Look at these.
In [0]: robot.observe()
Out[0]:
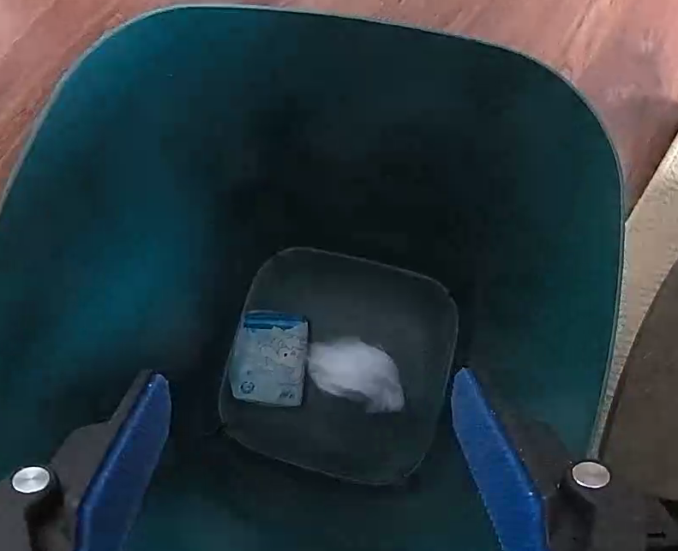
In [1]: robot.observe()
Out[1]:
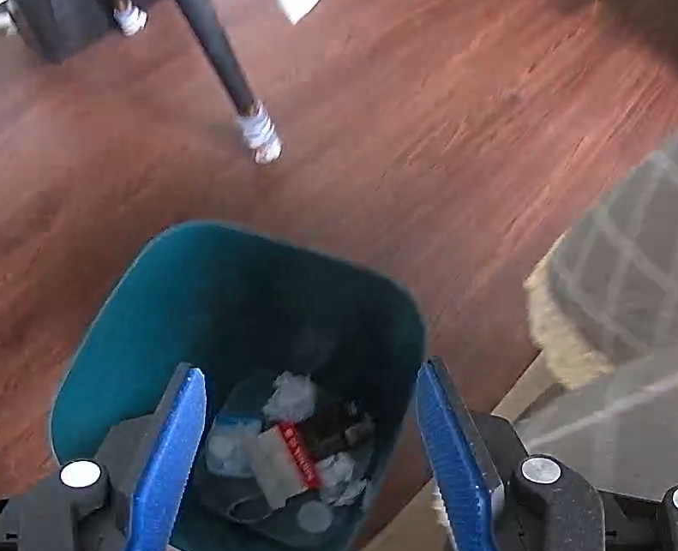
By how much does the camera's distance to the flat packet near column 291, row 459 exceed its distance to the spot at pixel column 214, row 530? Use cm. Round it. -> ~8 cm.
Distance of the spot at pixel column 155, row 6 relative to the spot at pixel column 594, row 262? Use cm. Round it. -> ~116 cm.
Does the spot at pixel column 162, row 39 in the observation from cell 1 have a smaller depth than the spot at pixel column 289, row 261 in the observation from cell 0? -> No.
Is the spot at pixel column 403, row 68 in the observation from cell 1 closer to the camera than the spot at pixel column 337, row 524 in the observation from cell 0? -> No.
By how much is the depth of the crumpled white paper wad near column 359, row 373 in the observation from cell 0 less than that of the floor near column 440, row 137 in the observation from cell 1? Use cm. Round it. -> 40 cm.
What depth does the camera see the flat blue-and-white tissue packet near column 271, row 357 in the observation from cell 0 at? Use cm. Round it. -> ~41 cm.
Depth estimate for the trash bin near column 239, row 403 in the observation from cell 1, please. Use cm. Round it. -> ~59 cm.
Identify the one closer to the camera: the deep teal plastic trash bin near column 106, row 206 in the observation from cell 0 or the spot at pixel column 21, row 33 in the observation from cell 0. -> The deep teal plastic trash bin near column 106, row 206 in the observation from cell 0.
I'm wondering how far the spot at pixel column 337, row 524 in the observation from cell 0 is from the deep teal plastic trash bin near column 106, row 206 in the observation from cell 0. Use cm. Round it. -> ~22 cm.
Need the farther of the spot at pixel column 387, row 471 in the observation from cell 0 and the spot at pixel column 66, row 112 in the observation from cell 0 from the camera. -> The spot at pixel column 387, row 471 in the observation from cell 0.
